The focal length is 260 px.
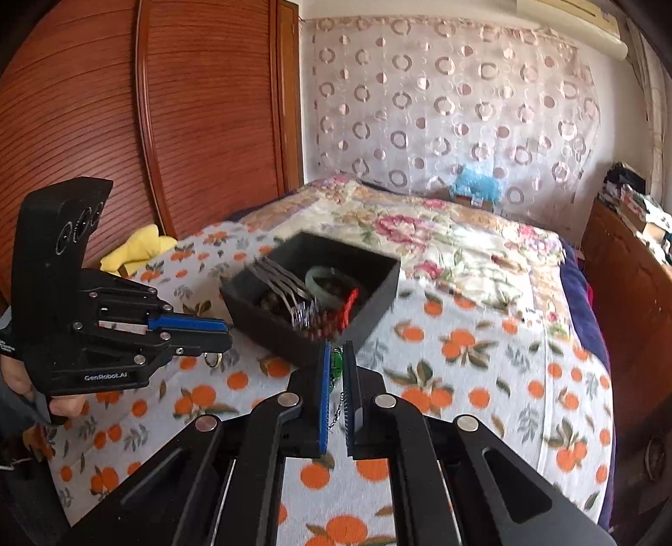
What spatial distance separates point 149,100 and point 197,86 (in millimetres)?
217

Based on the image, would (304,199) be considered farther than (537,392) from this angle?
Yes

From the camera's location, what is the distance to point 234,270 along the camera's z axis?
351 millimetres

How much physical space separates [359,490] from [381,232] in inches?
38.33

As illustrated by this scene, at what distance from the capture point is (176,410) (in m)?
0.183

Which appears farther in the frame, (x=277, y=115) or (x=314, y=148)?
(x=314, y=148)

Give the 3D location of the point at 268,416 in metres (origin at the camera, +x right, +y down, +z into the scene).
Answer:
(-0.020, 0.043, 0.069)

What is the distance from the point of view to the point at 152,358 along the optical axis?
0.377ft

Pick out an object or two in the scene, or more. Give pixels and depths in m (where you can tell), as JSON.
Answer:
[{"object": "pale green bangle", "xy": [323, 282]}, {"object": "pink floral quilt", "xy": [445, 239], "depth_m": 1.004}, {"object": "red cord", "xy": [350, 305]}]

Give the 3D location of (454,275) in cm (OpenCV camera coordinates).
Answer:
(38.1, 0.6, 79.4)

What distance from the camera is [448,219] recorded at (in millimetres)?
1156

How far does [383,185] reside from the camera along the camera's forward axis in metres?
2.089

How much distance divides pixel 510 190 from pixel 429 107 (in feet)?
2.782

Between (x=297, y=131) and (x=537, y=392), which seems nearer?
(x=537, y=392)

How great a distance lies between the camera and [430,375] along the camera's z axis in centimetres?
21.2

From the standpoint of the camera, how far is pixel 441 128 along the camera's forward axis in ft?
5.325

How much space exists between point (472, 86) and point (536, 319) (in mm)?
1656

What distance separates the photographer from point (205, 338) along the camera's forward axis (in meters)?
0.156
